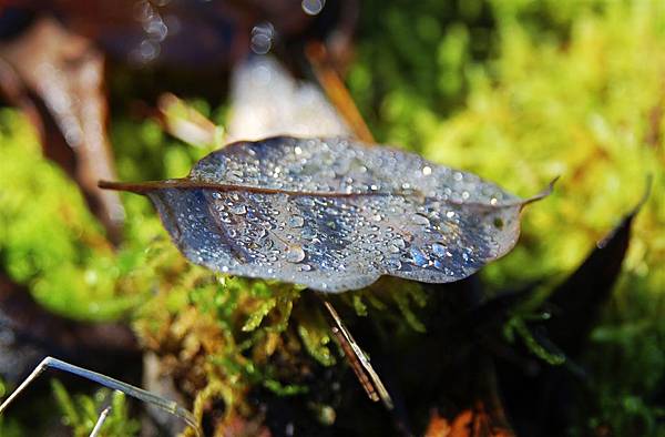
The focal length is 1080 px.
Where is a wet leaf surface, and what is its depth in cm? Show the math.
Location: (333, 213)
Opposite edges: (100, 183), (519, 226)
Span in the image = √((519 − 100)² + (226 − 183)²) = 421 px
Physical span ≈ 4.7 cm
Depth = focal length × physical span / span in the image = 1080 × 4.7 / 421 = 12.1 cm
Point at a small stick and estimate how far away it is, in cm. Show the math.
Location: (359, 361)
Opposite edges: (324, 301), (388, 408)
Span in the image = √((388 − 324)² + (408 − 301)²) = 125 px
Physical span ≈ 1.4 cm
Depth = focal length × physical span / span in the image = 1080 × 1.4 / 125 = 12.1 cm
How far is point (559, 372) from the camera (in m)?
0.138
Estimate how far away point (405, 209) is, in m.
0.124
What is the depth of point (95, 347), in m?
0.147
